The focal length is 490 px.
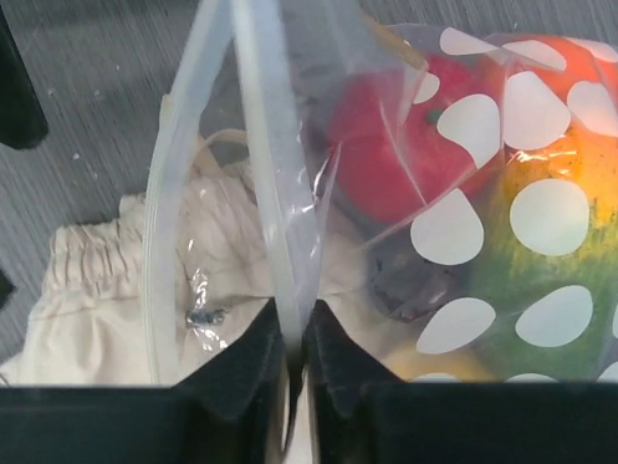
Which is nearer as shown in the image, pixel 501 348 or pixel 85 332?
pixel 501 348

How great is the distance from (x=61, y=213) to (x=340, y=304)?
0.150 metres

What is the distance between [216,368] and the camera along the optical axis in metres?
0.089

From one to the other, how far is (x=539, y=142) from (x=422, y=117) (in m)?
0.045

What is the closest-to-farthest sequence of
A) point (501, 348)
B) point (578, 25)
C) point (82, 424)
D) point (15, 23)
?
point (82, 424)
point (501, 348)
point (15, 23)
point (578, 25)

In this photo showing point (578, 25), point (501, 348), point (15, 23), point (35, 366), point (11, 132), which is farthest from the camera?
point (578, 25)

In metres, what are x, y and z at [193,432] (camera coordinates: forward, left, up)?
(0.042, 0.010, -0.017)

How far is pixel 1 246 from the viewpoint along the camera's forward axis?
24.4 centimetres

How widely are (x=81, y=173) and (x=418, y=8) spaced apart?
0.209 metres

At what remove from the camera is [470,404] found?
3.4 cm

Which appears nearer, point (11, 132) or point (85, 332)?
point (11, 132)

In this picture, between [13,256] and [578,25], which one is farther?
[578,25]

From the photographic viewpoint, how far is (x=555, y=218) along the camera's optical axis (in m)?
0.179

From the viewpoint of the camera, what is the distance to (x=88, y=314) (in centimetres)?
21.7

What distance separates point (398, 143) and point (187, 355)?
12.9 centimetres

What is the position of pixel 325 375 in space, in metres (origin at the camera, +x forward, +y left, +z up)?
(0.086, -0.003, -0.025)

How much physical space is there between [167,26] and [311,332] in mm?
209

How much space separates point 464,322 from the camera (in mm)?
195

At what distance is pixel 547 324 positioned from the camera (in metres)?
0.186

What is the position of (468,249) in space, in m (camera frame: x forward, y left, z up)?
(0.189, -0.062, -0.007)

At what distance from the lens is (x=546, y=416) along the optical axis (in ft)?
0.108

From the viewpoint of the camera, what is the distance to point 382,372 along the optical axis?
3.45 inches

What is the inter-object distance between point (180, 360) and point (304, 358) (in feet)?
0.382
